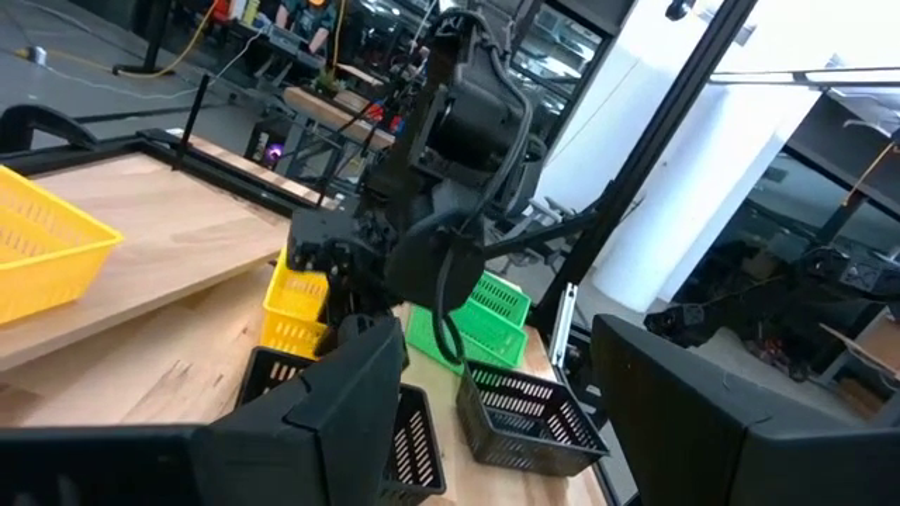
estimated width of the black basket @ x=539, y=416	16.5 cm
line length the black basket @ x=539, y=416 to the wooden board @ x=201, y=236	44.4 cm
the black basket @ x=539, y=416 or the wooden board @ x=201, y=236 in front	the wooden board
